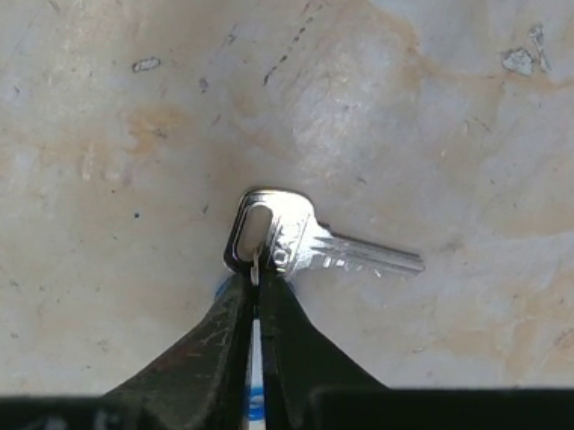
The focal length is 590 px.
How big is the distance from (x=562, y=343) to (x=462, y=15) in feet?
0.342

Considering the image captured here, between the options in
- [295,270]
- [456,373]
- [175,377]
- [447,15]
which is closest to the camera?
[175,377]

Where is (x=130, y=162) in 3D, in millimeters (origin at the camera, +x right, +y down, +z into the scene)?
(-37, -12, 137)

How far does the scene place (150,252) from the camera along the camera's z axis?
14.8 cm

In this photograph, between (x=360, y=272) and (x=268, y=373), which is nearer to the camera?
(x=268, y=373)

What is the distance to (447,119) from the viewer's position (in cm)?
14.3

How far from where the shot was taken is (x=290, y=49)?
131mm

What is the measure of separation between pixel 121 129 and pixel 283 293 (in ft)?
0.172

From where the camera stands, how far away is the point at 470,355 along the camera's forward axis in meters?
0.176

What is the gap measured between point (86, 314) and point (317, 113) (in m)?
0.079

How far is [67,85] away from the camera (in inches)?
5.03

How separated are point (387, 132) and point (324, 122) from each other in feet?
0.052

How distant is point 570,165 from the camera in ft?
0.500

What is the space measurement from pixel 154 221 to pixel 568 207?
108 millimetres

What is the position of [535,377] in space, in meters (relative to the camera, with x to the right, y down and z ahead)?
(0.076, 0.050, 0.183)

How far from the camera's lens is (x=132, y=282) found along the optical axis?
0.151 meters

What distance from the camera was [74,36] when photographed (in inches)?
4.87

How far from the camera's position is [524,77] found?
0.462 feet

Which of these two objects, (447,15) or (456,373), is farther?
(456,373)

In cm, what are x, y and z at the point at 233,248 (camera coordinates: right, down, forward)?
(-1.4, 0.8, 15.0)

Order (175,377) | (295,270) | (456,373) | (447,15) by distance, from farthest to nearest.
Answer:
(456,373) > (295,270) > (447,15) > (175,377)

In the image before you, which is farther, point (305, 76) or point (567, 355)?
point (567, 355)

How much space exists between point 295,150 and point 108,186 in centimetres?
4.5
